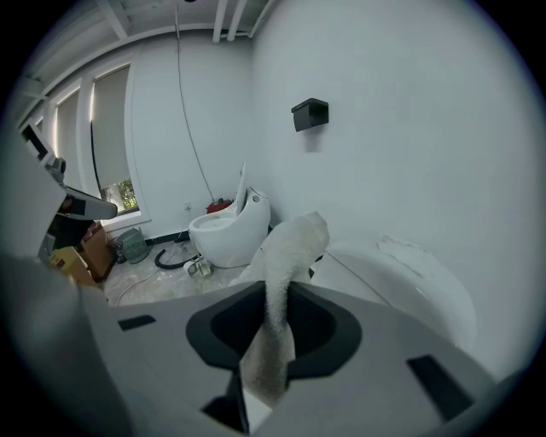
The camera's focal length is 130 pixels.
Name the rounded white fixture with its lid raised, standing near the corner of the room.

It is a toilet.

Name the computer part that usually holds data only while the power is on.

RAM

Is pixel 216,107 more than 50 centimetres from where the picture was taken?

yes

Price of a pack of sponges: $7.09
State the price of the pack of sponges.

The pack of sponges costs $7.09.

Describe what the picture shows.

A gripper holds a whitish cloth in a white-walled room with a toilet, a dark holder on the wall, tall windows and some cardboard boxes on the left.

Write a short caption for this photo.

Gripper holding a cloth in a bathroom

